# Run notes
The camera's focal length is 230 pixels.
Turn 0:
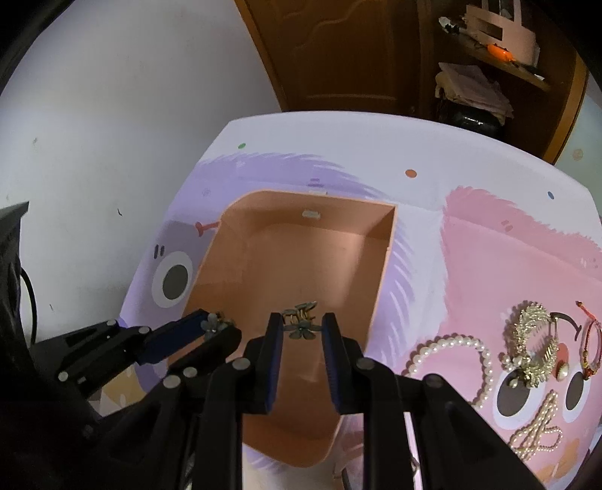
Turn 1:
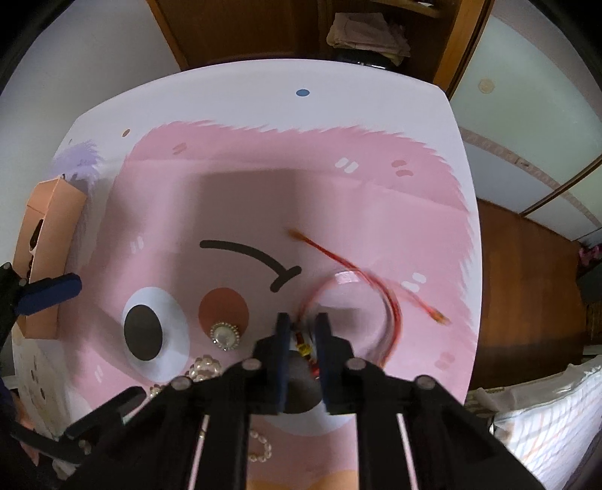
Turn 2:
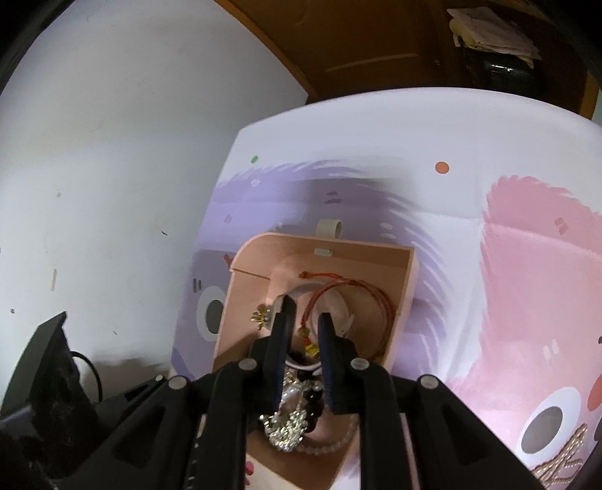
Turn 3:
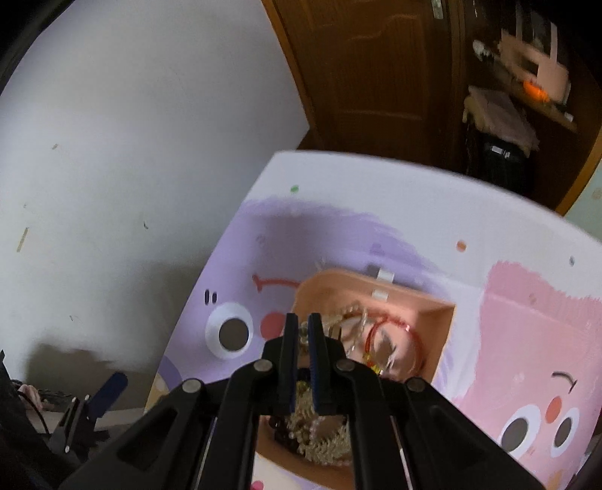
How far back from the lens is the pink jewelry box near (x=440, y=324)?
16.8cm

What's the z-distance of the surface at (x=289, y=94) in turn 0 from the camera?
115.5cm

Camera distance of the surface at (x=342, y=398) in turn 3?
6.9cm

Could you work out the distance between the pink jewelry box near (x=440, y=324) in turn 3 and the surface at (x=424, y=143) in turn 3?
134.6cm

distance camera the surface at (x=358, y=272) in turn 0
17.8cm

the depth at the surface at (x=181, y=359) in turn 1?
12.7cm

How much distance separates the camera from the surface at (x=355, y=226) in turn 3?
26.3cm

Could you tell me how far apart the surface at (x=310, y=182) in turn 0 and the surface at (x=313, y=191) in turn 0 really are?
1.3cm

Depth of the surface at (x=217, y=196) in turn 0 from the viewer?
26.2cm

